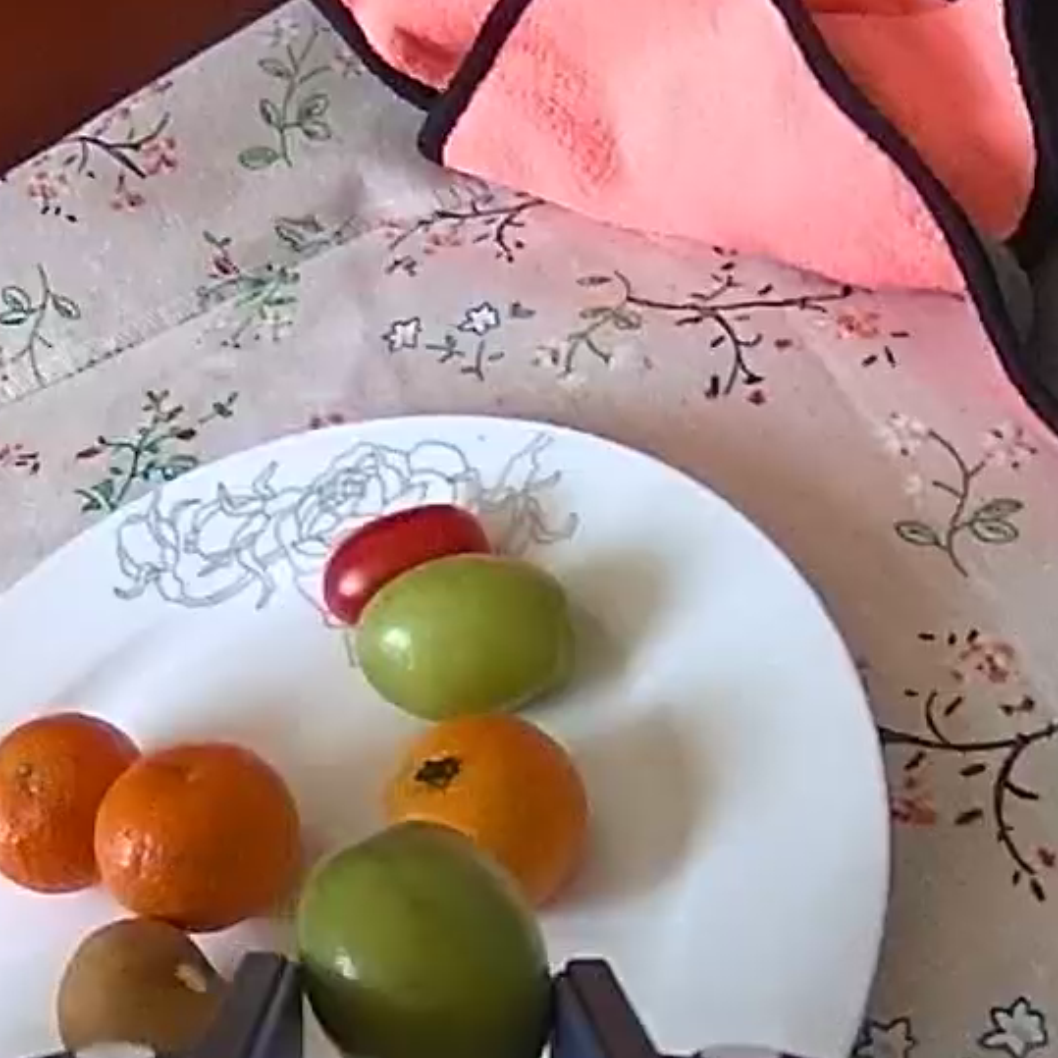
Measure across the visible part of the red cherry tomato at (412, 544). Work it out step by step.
True span ≈ 3.1 cm
Edge pixels: (323, 592), (470, 514)
Span in the image = √((470 - 323)² + (592 - 514)²) = 166 px
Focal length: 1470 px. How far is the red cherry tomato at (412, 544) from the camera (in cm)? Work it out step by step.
Depth = focal length × true span / span in the image = 1470 × 3.1 / 166 = 27.5 cm
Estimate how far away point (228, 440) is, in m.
0.35
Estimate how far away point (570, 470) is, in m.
0.28
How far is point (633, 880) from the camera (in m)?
0.23
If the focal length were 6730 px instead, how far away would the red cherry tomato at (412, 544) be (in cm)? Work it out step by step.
Depth = focal length × true span / span in the image = 6730 × 3.1 / 166 = 125.7 cm
